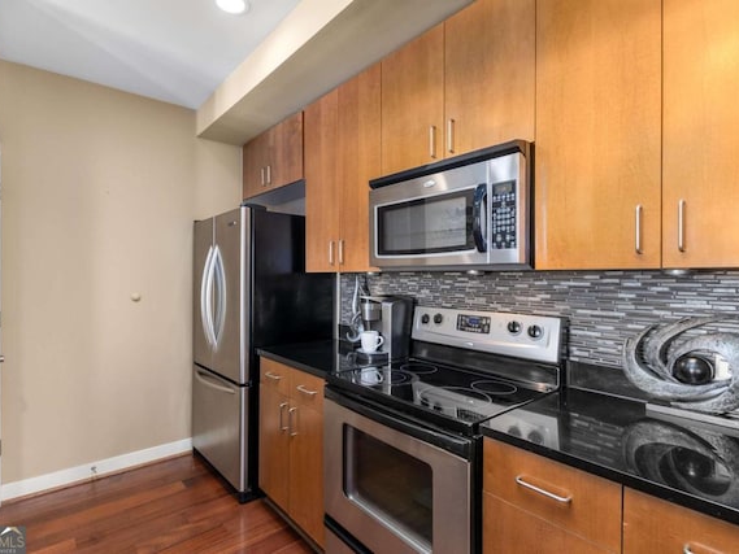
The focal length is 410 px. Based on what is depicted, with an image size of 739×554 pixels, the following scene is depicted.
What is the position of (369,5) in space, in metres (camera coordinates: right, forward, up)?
(0.00, 1.57, 1.04)

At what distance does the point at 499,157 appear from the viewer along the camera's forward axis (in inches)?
54.8

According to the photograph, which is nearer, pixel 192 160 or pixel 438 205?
pixel 438 205

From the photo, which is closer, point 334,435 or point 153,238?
point 334,435

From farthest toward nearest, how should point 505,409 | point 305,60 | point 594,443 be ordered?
point 305,60
point 505,409
point 594,443

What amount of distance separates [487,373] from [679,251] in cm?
88

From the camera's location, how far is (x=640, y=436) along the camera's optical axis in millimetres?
1081

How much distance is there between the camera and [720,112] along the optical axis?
1.01 m

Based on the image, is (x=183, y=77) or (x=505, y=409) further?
(x=183, y=77)

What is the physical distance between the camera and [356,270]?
2065mm

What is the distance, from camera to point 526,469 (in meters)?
1.06

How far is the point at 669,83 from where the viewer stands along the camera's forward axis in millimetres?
1080

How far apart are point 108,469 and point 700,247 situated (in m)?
3.28

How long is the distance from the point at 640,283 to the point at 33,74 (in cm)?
331

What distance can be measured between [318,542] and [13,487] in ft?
6.31

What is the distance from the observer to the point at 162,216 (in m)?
2.85

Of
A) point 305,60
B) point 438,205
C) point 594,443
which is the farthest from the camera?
point 305,60

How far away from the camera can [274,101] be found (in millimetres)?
2372

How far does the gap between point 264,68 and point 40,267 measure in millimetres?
1790

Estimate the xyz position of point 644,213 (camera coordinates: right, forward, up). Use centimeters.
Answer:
(74, 113, 17)

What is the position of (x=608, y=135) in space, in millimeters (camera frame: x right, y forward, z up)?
(682, 1188, 404)

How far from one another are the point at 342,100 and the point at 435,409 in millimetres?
1597

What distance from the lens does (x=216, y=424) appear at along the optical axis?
2.57m
